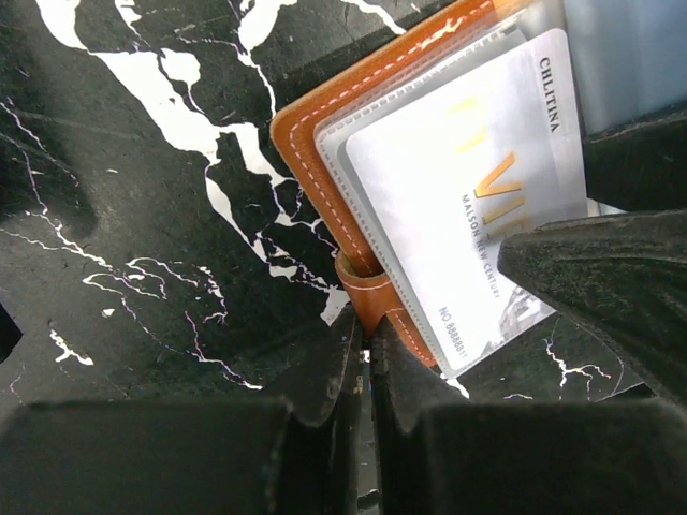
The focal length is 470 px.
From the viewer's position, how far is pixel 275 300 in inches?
5.63

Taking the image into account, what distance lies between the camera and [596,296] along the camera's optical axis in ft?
0.302

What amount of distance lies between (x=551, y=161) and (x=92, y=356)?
14.3 centimetres

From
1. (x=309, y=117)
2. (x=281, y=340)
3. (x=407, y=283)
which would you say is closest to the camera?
(x=309, y=117)

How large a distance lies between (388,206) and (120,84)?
0.065m

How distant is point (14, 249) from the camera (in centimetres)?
12.4

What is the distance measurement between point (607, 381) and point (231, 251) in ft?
0.532

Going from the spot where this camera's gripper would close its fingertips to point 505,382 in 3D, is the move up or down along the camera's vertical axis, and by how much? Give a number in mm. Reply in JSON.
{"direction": "down", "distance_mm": 30}

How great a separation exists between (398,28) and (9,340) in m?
0.110

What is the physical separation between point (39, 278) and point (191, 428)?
119 mm

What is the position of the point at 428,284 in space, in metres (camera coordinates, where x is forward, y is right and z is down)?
(0.122, 0.023, 0.007)

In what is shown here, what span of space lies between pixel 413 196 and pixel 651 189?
60 mm

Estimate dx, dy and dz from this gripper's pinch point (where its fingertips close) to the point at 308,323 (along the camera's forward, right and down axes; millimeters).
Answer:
(0, -18, 2)

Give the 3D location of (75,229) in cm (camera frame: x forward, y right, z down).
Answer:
(12.3, -6.8, -0.7)

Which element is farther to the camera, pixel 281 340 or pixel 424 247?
pixel 281 340

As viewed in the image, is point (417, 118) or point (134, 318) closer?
point (417, 118)

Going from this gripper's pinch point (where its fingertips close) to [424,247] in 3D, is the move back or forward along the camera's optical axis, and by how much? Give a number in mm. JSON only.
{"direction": "back", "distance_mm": 33}

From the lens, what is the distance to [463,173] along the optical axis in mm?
109

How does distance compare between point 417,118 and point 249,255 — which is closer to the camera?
point 417,118

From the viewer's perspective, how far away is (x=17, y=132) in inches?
4.26

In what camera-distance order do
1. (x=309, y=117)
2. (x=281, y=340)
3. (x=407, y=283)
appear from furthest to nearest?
1. (x=281, y=340)
2. (x=407, y=283)
3. (x=309, y=117)

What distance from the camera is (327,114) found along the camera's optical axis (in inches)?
3.91

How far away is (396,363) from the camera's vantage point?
9.6 cm

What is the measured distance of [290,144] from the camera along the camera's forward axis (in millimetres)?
102

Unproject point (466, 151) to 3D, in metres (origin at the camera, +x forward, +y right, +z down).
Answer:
(0.106, 0.029, -0.025)

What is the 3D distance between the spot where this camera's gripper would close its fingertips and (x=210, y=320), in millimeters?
48

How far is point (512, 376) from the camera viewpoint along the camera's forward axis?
0.178 metres
